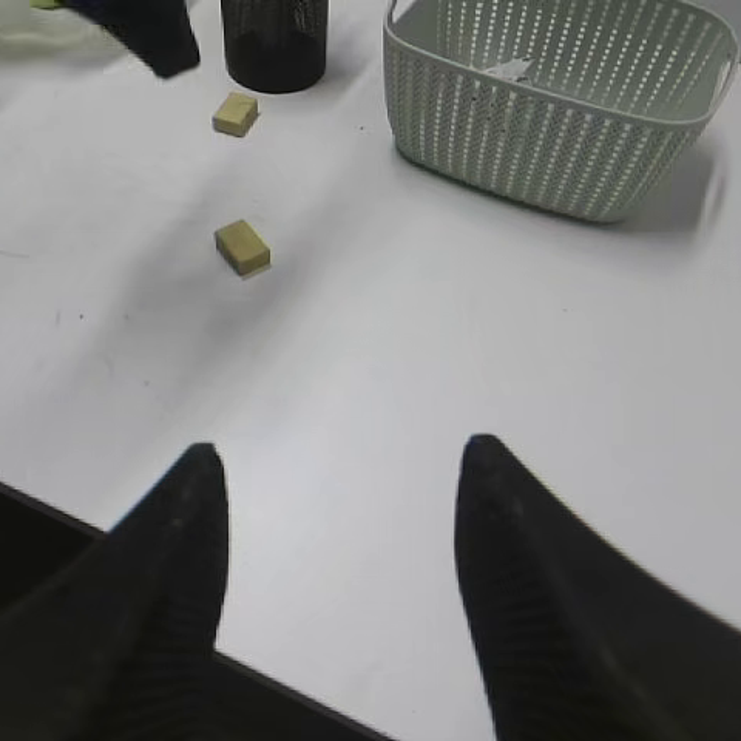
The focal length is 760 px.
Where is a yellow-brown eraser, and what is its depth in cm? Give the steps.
Pixel: (243, 247)
Edges: (227, 261), (258, 235)
Size in pixels = √((258 − 227)² + (261 − 235)²) = 40 px
Physical size ≈ 2.4 cm
Distance = focal length × physical size ÷ size in pixels = 760 × 2.4 ÷ 40 = 45.6 cm
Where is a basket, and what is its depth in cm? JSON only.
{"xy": [619, 84], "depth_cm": 54.2}
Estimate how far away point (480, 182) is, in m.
0.49
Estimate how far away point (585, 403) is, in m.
0.40
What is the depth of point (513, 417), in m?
0.39
